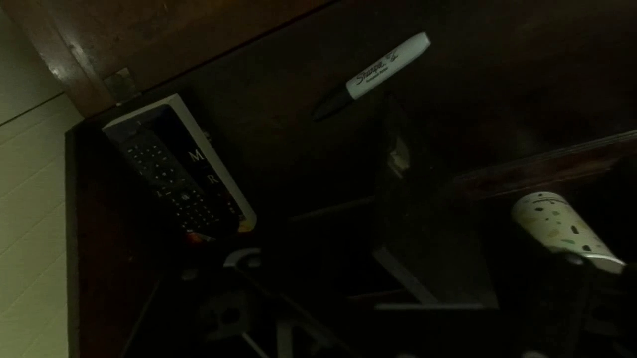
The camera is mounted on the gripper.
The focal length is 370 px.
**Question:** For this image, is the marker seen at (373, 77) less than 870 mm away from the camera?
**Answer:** yes

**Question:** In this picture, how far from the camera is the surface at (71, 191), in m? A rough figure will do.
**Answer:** approximately 0.45 m

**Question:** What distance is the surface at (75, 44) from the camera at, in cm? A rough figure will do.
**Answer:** approximately 42 cm

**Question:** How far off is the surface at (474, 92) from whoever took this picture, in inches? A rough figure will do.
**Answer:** approximately 14 in

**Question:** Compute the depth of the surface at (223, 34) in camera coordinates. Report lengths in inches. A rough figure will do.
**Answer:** approximately 15 in

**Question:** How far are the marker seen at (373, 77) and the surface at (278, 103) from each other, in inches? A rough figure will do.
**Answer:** approximately 4 in

